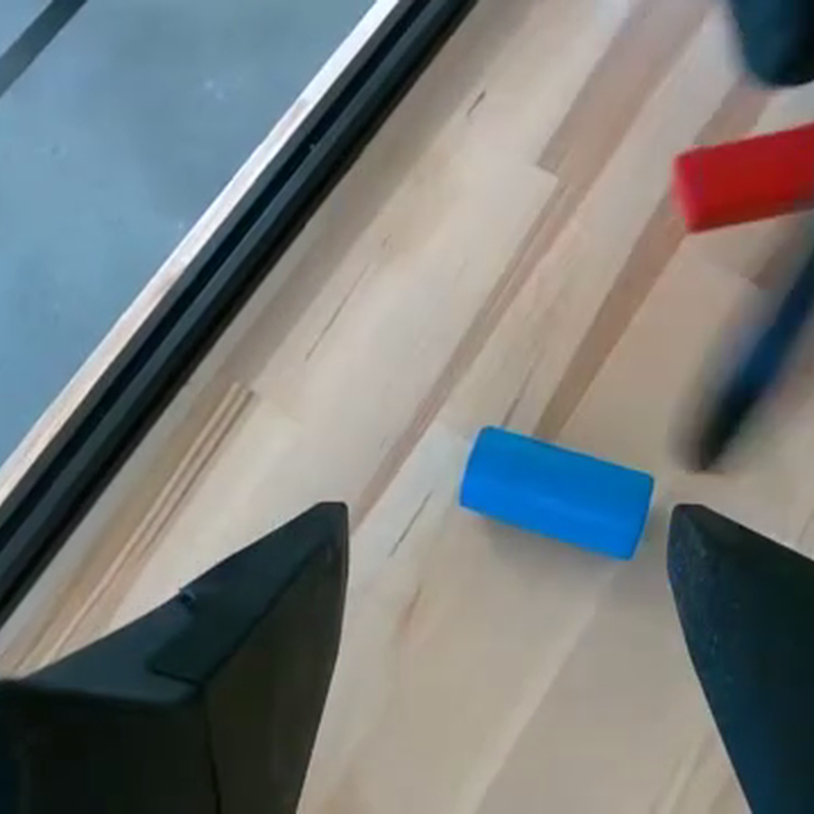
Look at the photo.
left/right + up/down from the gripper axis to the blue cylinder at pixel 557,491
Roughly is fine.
2 cm to the right, 5 cm down
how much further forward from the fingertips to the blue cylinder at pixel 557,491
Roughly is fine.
12 cm
